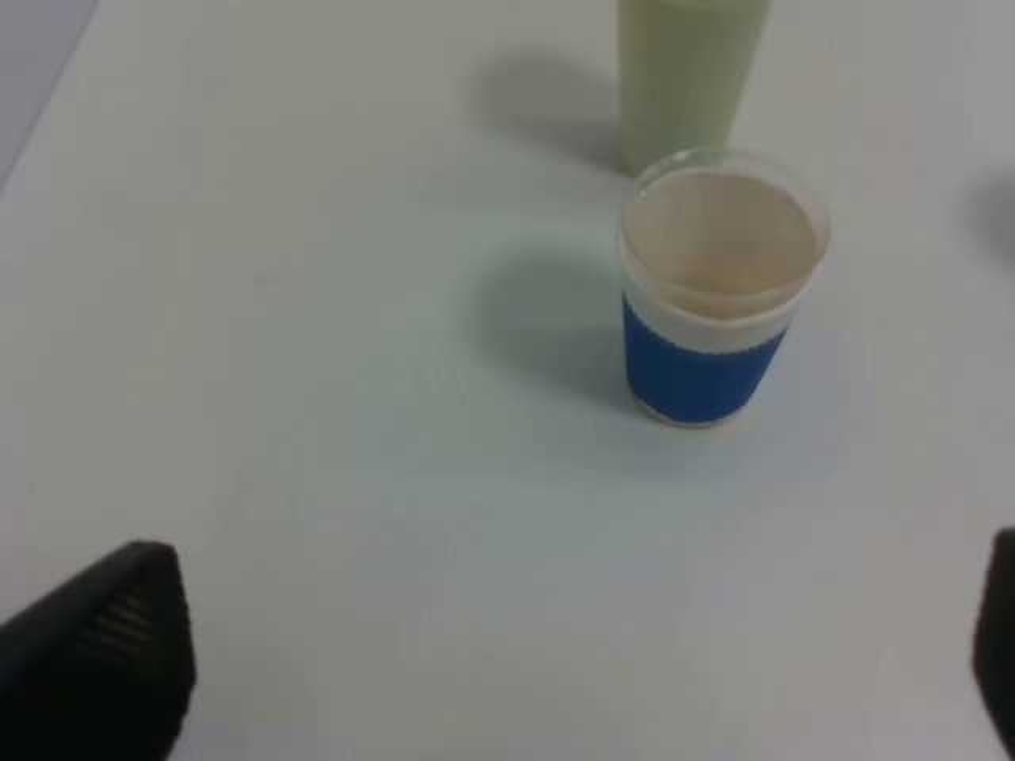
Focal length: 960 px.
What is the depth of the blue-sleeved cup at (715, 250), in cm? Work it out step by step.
Actual span ≈ 11.2 cm
Edges: (639, 403), (762, 158)
Apparent span = sqrt((762 - 639)^2 + (403 - 158)^2) = 274 px
Distance = focal length * actual span / apparent span = 960 * 11.2 / 274 = 39.2 cm
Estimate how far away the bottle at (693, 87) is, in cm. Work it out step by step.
Actual span ≈ 5.7 cm
Edges: (620, 87), (743, 87)
Apparent span = 743 - 620 = 123 px
Distance = focal length * actual span / apparent span = 960 * 5.7 / 123 = 44.5 cm
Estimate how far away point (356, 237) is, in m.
0.480
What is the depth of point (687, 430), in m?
0.413
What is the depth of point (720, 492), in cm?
39.4
